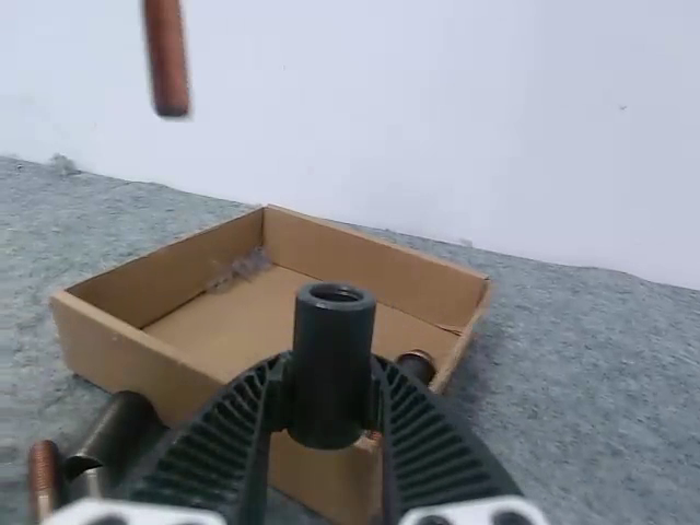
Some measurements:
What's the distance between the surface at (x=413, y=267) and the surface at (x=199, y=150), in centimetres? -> A string stretched from the surface at (x=413, y=267) to the surface at (x=199, y=150) would measure 28.7 cm.
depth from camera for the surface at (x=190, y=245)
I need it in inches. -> The surface at (x=190, y=245) appears at a camera distance of 12.3 in.
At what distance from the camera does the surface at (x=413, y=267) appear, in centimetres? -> The camera is separated from the surface at (x=413, y=267) by 31.5 cm.
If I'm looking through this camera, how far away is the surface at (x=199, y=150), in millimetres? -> In camera coordinates, the surface at (x=199, y=150) has a depth of 498 mm.
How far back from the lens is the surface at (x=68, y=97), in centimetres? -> The range from the camera to the surface at (x=68, y=97) is 50.7 cm.
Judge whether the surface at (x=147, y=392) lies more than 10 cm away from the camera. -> yep
